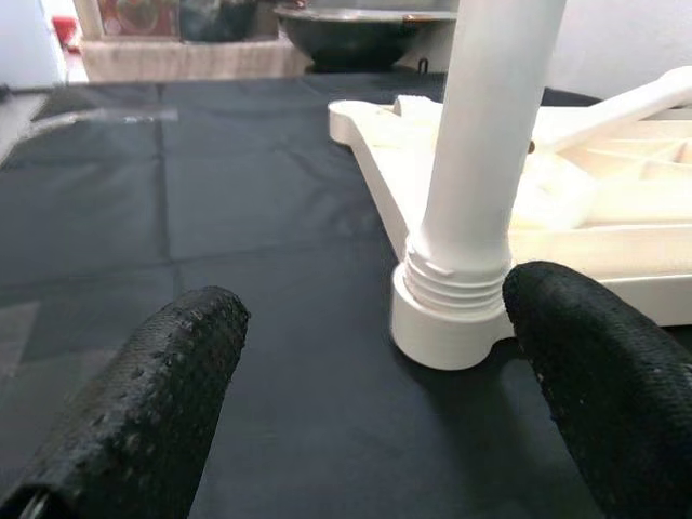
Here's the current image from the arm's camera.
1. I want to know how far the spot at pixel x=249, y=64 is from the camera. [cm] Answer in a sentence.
In this image, the depth of the spot at pixel x=249, y=64 is roughly 105.4 centimeters.
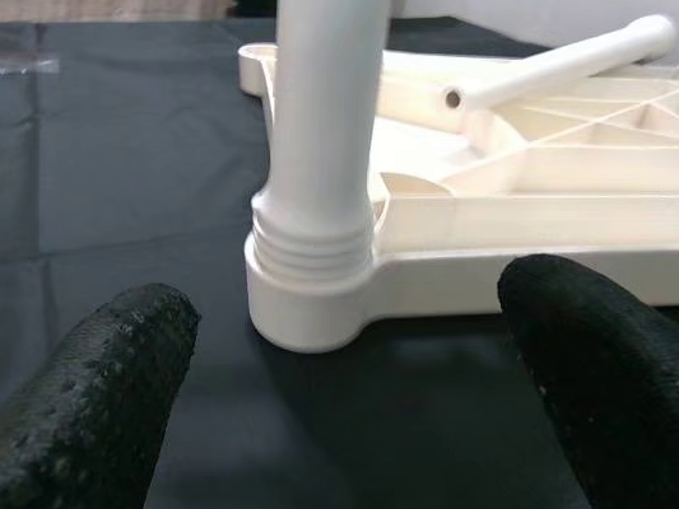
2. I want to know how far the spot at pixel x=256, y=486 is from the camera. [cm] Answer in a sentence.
In this image, the depth of the spot at pixel x=256, y=486 is roughly 15.7 centimeters.
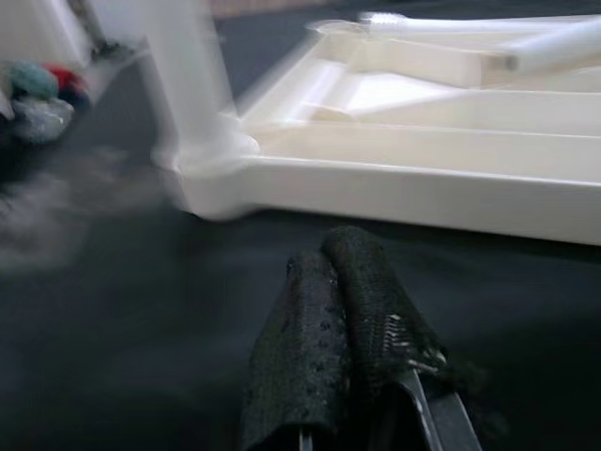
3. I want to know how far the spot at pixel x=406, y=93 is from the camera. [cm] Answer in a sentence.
In this image, the depth of the spot at pixel x=406, y=93 is roughly 34.9 centimeters.
